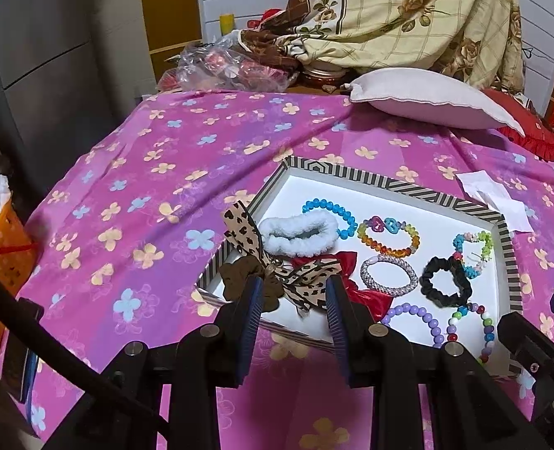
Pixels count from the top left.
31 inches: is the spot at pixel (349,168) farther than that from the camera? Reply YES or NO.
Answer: NO.
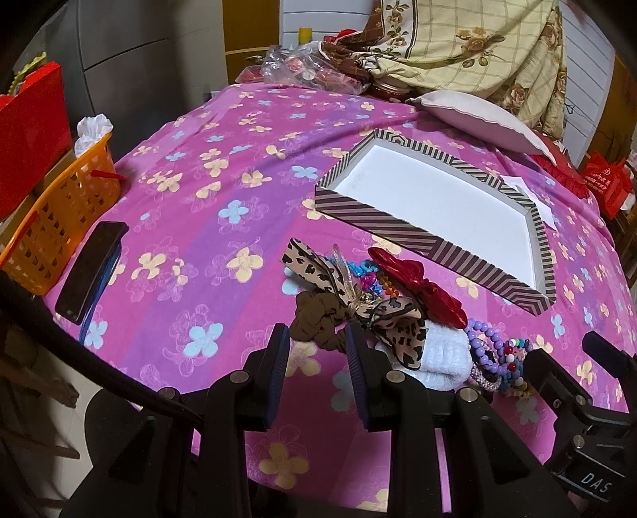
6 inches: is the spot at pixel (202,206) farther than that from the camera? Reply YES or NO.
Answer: YES.
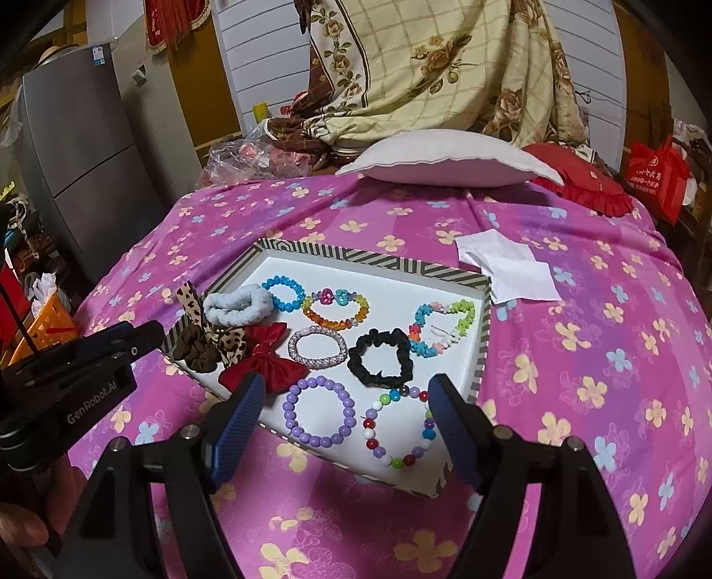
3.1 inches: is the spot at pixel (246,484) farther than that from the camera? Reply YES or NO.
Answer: YES.
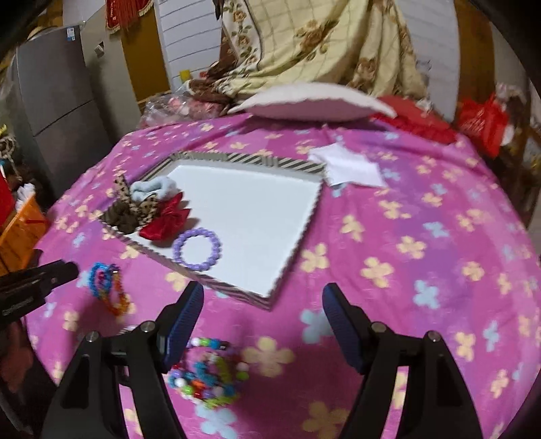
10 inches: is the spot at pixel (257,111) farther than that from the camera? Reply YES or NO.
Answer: YES.
